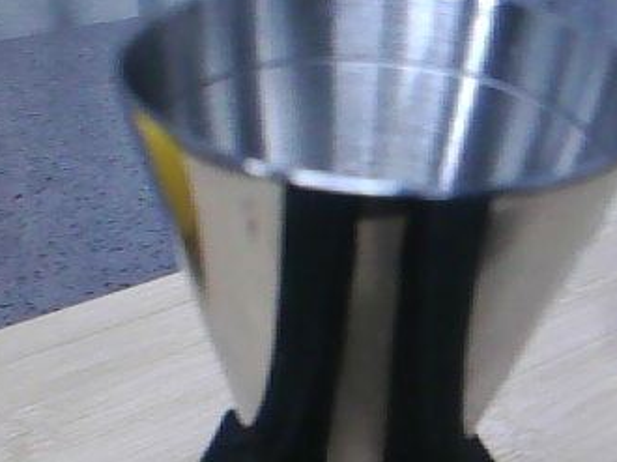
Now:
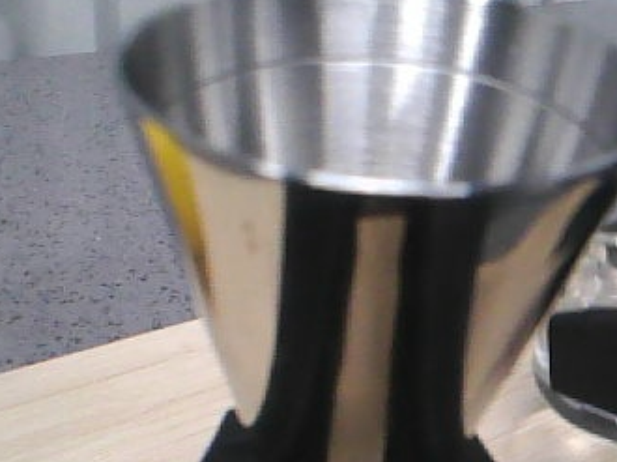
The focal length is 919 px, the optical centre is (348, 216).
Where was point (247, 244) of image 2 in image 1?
moved
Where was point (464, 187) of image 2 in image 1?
moved
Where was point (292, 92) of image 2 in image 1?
moved
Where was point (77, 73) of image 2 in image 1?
[120, 39]
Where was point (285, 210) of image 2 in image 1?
moved
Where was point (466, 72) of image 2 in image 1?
moved
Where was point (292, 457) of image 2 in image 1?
on the gripper
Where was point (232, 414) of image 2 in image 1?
on the gripper
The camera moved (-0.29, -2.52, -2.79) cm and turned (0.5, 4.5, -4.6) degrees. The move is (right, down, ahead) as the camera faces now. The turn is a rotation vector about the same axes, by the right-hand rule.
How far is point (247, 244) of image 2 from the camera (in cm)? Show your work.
Same point in image 1: it moved, so can't triangulate
Depth ≈ 6.7 cm
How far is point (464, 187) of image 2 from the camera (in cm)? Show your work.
Same point in image 1: it moved, so can't triangulate
Depth ≈ 6.1 cm
